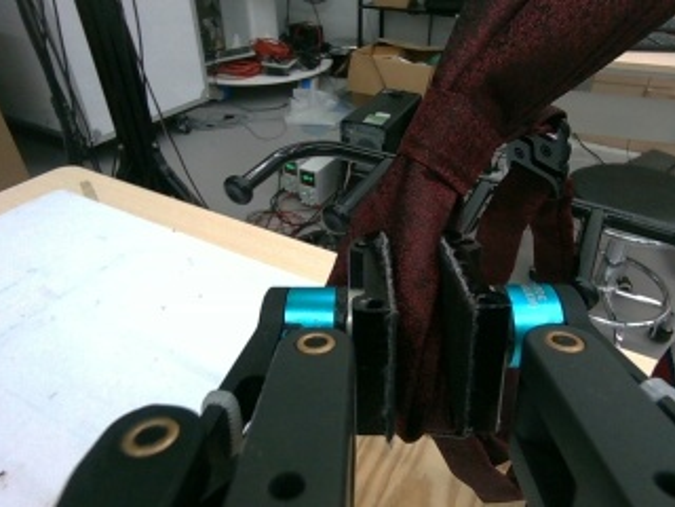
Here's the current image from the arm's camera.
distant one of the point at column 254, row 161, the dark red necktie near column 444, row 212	point at column 254, row 161
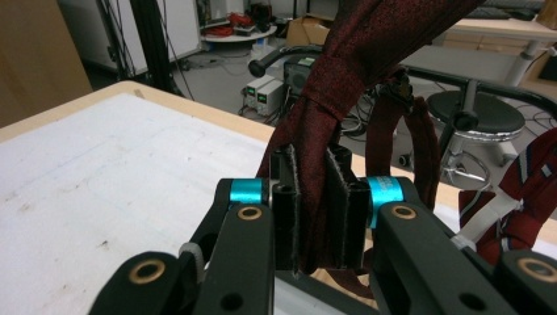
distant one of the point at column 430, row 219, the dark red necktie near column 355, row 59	dark red necktie near column 355, row 59
